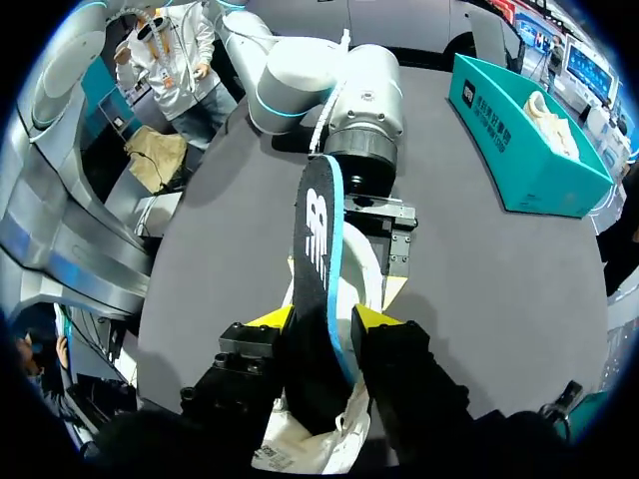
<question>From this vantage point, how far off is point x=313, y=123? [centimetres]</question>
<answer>Roughly 41.3 cm.</answer>
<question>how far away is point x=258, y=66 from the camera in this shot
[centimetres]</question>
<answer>Roughly 26.9 cm.</answer>
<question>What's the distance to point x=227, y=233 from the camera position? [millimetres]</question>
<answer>Roughly 311 mm.</answer>
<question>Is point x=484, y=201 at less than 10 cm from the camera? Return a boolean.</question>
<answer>False</answer>
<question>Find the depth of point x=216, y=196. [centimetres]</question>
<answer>Roughly 35.6 cm.</answer>
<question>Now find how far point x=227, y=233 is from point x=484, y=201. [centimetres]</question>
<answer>Roughly 41.2 cm.</answer>
